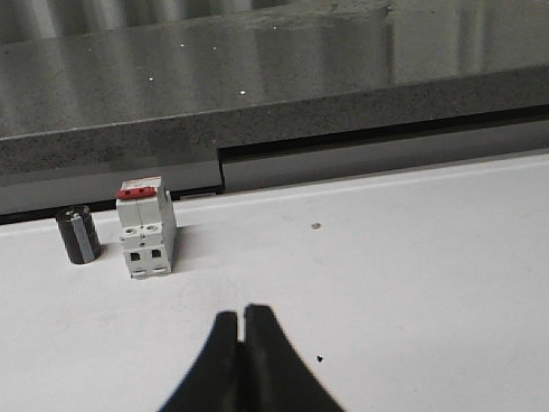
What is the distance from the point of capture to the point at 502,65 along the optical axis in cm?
54.0

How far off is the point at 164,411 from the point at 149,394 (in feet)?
0.96

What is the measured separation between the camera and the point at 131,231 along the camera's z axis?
0.45m

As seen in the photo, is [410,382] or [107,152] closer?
[410,382]

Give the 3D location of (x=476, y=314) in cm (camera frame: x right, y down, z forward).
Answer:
(13.5, 7.2, 38.2)

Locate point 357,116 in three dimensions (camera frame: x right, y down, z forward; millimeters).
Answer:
(80, -86, 537)

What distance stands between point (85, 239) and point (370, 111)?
0.29 metres

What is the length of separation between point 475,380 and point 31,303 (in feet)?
1.10

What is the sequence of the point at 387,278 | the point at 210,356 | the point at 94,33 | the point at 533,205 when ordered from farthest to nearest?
the point at 94,33 > the point at 533,205 > the point at 387,278 > the point at 210,356

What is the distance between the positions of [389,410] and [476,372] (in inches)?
2.37

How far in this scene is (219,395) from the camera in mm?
80

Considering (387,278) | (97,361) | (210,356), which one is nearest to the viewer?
(210,356)

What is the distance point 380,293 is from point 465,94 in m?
0.23

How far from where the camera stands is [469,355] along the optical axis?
35.0 cm

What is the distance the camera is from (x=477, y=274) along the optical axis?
0.42m

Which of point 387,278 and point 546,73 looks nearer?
point 387,278

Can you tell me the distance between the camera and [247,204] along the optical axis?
0.56 meters

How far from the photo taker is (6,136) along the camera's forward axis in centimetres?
52.7

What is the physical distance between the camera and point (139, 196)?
0.45m

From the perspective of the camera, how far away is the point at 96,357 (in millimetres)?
380

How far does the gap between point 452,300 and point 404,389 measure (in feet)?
0.30

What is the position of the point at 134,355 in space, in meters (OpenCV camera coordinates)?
(-0.097, 0.104, 0.379)

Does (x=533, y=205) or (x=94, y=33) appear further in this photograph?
(x=94, y=33)
